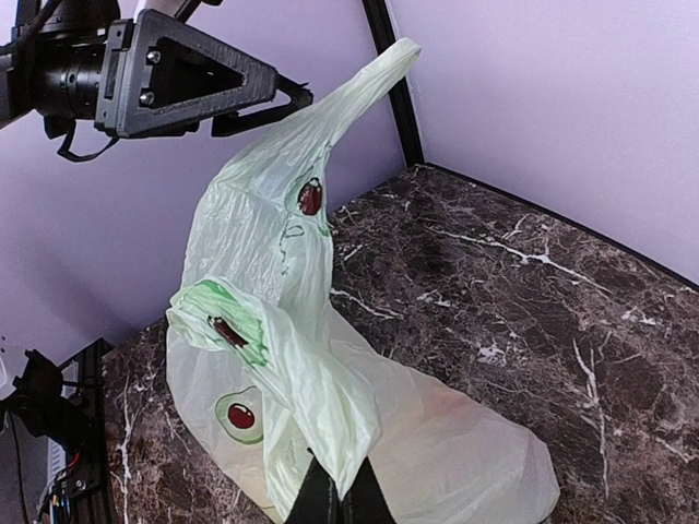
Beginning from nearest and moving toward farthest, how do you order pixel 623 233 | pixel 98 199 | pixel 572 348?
pixel 572 348 → pixel 623 233 → pixel 98 199

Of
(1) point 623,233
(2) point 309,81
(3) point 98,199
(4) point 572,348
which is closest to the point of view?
(4) point 572,348

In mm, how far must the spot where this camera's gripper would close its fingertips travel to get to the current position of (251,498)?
286

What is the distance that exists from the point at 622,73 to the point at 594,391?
1.150ft

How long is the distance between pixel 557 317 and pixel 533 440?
0.16 meters

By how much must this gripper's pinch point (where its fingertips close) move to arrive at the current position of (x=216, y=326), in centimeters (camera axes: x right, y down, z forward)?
(-4.3, -3.0, 3.0)

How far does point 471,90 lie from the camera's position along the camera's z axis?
1.755ft

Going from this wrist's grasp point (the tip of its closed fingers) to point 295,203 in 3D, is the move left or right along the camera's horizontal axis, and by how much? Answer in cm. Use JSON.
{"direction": "left", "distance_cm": 2.6}

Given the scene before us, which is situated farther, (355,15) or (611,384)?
(355,15)

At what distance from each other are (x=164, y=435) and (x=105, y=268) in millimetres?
313

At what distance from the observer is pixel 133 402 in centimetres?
44.8

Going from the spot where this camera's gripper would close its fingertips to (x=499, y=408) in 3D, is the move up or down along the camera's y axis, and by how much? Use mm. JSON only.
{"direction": "down", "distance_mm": 86}

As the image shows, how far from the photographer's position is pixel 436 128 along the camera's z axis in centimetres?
66.9

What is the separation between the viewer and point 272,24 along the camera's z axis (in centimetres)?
51.8

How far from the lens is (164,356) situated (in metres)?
0.51

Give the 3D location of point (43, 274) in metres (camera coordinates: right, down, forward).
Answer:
(-0.498, 0.020, 0.493)

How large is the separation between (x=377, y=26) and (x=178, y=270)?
1.869ft

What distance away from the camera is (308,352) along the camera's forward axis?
4.04 inches

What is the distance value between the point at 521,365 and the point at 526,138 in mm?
342

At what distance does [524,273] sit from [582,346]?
12.7 centimetres

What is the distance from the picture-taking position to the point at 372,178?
745mm

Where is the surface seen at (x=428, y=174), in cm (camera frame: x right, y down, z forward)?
(16.7, -16.6, 67.4)

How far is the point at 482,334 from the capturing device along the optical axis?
383mm

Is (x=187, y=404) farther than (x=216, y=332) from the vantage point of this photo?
Yes

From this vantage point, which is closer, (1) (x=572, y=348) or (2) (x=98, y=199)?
(1) (x=572, y=348)

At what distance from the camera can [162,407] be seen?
430mm

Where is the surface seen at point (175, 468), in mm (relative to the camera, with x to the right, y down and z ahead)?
(-187, 235, 355)
